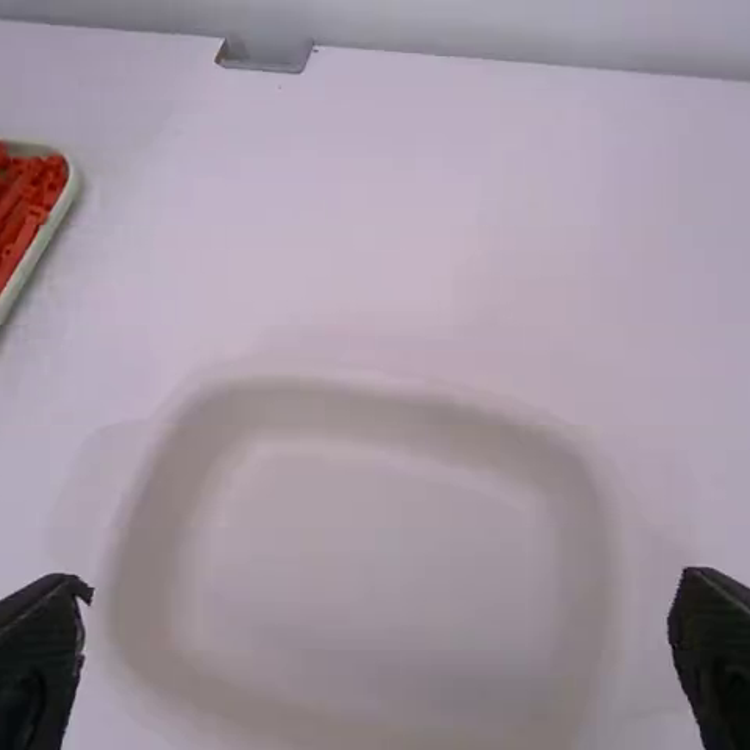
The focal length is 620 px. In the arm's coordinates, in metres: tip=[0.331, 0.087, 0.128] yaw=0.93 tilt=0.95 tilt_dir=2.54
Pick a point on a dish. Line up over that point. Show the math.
Dish: at (377, 547)
Going straight down, the gripper lands at: (408, 670)
Error right in the picture: about -0.012 m
Error up in the picture: about 0.047 m
Picture right, in the arm's axes = (cos(yaw), sin(yaw)) = (cos(0.93), sin(0.93)) = (0.598, 0.802)
Picture up, in the arm's axes = (-sin(yaw), cos(yaw)) = (-0.802, 0.598)
Move = error right * picture right + error up * picture up = -0.012 * (0.598, 0.802) + 0.047 * (-0.802, 0.598) = (-0.045, 0.018) m
Goal = tip + move = (0.331, 0.087) + (-0.045, 0.018) = (0.286, 0.105) m
Length of the move = sqrt((-0.045)^2 + 0.018^2) = 0.048 m
Lined up before moving (within 0.02 m)? 0.048 >= 0.02, so no
